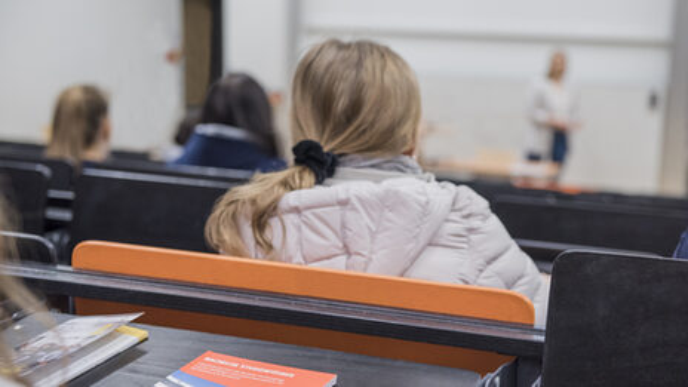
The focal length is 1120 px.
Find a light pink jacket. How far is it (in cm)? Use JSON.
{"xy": [402, 233], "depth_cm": 141.7}
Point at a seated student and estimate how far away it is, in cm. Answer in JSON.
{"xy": [366, 186], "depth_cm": 144.5}
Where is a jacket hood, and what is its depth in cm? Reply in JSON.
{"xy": [361, 223], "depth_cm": 143.1}
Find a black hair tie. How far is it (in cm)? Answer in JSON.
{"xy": [315, 159], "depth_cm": 151.6}
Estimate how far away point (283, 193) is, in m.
1.481
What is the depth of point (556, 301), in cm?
116.3
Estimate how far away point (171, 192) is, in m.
2.044
